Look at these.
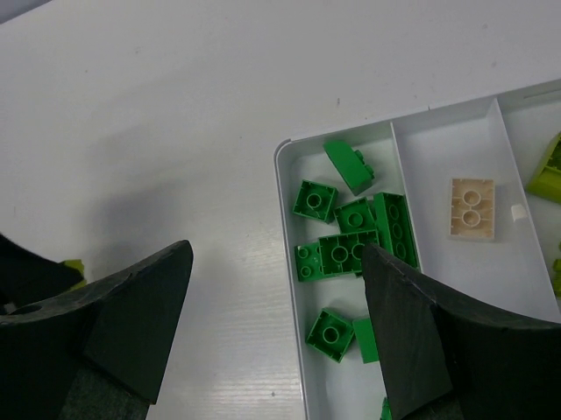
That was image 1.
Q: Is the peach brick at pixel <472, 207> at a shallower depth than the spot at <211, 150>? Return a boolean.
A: True
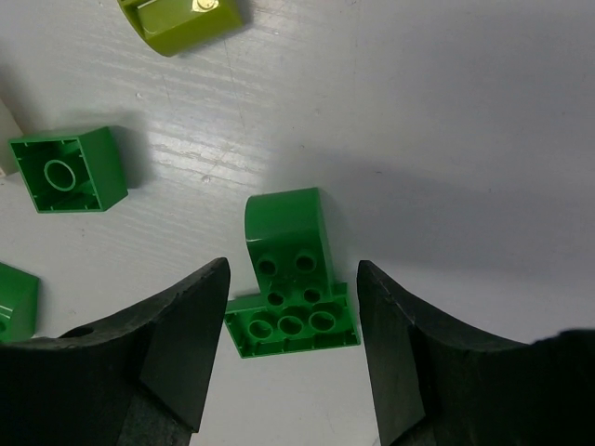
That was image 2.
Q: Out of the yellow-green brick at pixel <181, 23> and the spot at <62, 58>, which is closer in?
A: yellow-green brick at pixel <181, 23>
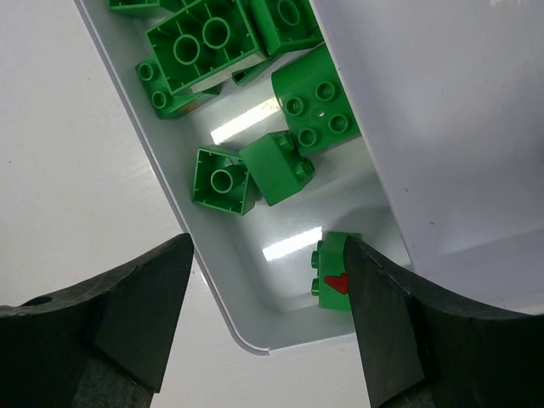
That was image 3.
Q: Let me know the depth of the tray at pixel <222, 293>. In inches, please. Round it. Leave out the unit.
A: 7
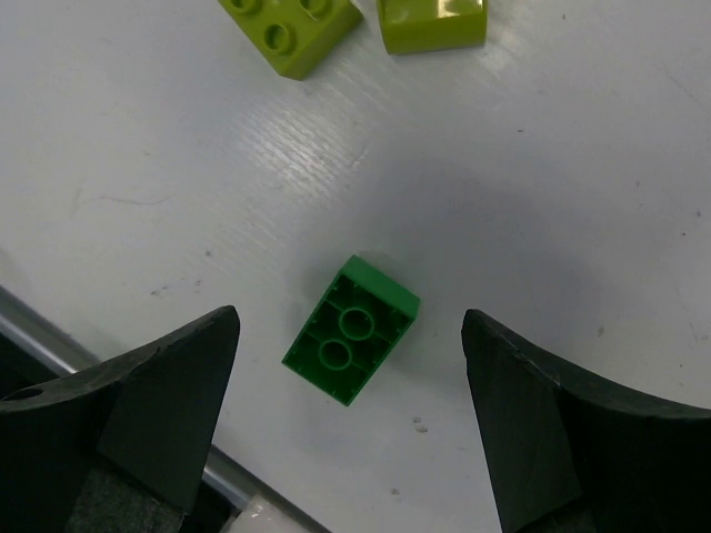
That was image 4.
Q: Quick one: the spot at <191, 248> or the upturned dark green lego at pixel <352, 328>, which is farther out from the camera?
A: spot at <191, 248>
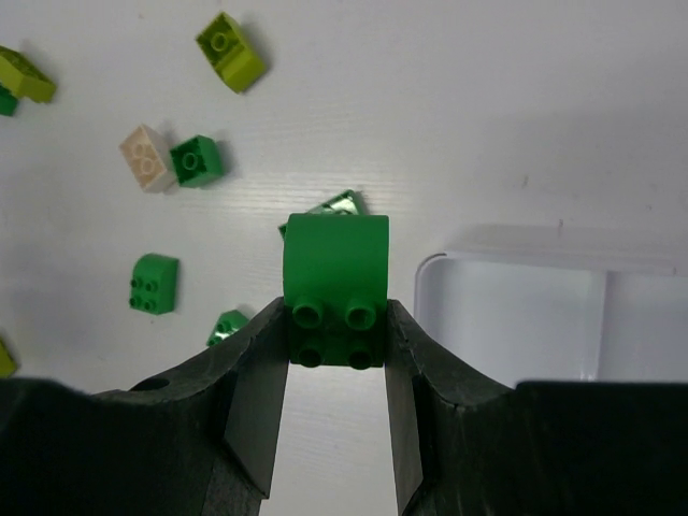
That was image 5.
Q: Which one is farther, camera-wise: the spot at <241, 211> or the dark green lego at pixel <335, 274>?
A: spot at <241, 211>
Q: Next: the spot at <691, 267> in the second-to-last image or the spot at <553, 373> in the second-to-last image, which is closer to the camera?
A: spot at <553, 373> in the second-to-last image
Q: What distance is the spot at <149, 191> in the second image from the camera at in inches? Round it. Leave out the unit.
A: 6
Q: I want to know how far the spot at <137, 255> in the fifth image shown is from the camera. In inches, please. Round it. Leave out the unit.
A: 15
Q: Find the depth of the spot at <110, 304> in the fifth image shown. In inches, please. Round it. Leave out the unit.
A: 15
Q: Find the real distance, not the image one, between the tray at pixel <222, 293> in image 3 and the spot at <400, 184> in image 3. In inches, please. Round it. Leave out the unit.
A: 4
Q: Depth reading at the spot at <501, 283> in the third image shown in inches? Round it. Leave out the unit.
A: 7
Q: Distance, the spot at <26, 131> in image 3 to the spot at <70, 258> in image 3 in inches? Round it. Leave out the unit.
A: 4
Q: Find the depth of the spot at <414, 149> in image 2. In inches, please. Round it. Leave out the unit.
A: 6
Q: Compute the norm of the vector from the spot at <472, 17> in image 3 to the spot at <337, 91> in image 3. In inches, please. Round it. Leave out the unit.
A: 3
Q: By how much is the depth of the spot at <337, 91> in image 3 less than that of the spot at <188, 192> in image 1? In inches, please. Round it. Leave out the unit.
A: 8
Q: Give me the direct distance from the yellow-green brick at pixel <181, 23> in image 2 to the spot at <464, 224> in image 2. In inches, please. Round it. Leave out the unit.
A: 5
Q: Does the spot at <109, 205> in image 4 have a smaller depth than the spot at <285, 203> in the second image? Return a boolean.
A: False
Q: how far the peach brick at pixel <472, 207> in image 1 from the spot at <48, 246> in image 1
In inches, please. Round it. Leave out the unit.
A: 18
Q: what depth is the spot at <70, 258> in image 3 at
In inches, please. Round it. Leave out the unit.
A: 10
